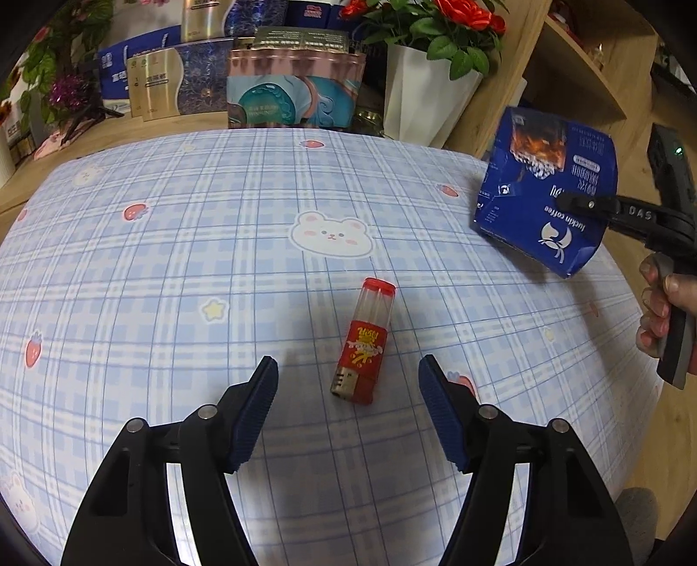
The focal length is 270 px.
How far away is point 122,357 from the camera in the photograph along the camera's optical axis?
118mm

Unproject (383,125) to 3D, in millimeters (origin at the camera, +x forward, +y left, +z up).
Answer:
(445, -70, 315)

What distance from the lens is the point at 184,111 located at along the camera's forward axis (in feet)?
1.263

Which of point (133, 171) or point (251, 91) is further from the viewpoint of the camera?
point (251, 91)

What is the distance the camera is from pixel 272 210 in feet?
0.710

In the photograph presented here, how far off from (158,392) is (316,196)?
206 millimetres

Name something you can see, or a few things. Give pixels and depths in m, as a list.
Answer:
- red lighter (364, 342): 0.151 m
- blue coffee box (547, 192): 0.190 m

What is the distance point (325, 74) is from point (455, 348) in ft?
1.223

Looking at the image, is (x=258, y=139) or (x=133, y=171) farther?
(x=258, y=139)

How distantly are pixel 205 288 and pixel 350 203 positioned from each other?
0.151 meters

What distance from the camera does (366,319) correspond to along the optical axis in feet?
0.530

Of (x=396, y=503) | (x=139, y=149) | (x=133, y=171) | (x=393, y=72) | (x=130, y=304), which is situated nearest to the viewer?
(x=396, y=503)

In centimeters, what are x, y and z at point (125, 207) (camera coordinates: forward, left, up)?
(18.6, 21.5, 8.0)

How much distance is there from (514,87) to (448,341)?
450 mm

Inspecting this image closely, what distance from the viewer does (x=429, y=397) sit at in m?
0.095

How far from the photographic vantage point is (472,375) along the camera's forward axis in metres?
0.164

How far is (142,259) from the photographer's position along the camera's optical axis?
0.160m

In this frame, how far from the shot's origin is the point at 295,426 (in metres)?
0.125
